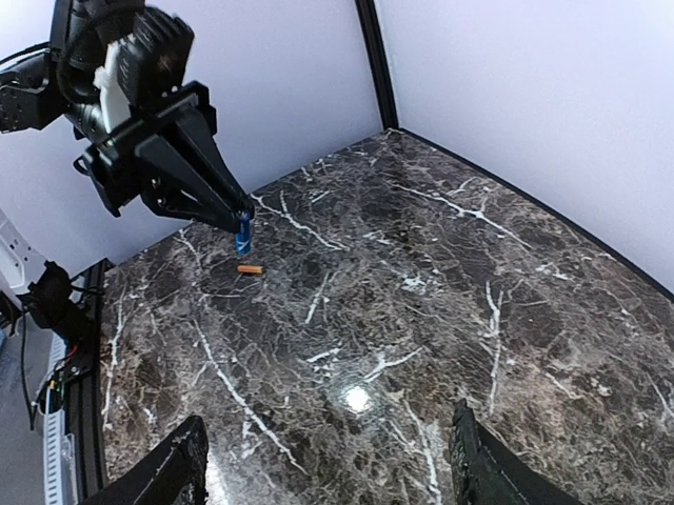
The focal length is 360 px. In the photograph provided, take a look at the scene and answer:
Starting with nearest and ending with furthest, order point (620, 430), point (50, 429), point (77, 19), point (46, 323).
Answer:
point (77, 19)
point (620, 430)
point (50, 429)
point (46, 323)

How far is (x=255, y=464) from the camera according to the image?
0.321 meters

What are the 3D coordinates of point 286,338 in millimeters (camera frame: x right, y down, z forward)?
(-49, 104, 432)

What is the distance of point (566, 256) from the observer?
1.327 ft

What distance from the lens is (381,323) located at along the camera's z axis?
16.29 inches

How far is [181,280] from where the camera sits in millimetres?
567

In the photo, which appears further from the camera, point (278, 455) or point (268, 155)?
point (268, 155)

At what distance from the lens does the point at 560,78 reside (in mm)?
370

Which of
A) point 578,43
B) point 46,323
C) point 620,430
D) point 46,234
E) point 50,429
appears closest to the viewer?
point 620,430

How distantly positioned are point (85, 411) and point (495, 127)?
779mm

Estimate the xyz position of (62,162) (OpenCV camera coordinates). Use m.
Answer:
(-0.510, -0.175, 0.552)

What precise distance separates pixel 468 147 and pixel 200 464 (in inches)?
26.40

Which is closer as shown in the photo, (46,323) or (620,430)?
(620,430)

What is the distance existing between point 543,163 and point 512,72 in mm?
147

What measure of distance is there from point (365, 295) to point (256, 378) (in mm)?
169

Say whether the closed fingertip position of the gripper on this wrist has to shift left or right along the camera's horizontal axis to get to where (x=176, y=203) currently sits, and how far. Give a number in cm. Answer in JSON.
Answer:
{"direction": "left", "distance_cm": 10.6}

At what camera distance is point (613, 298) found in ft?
1.114

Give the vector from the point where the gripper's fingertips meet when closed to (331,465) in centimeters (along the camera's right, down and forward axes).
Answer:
(0.3, 15.2, 21.2)

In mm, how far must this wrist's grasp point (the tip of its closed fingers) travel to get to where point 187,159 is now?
197

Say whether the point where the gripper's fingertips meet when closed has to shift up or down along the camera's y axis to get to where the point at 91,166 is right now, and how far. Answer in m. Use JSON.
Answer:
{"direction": "up", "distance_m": 0.106}

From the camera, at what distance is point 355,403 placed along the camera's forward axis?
1.147 feet

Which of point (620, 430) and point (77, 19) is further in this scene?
point (620, 430)

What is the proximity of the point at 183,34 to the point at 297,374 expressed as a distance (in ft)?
1.144

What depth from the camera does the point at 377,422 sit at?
12.92 inches

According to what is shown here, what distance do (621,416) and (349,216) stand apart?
0.471 metres

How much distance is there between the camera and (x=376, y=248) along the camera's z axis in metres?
0.505

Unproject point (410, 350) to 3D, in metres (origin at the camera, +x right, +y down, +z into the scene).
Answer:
(0.091, 0.106, 0.377)
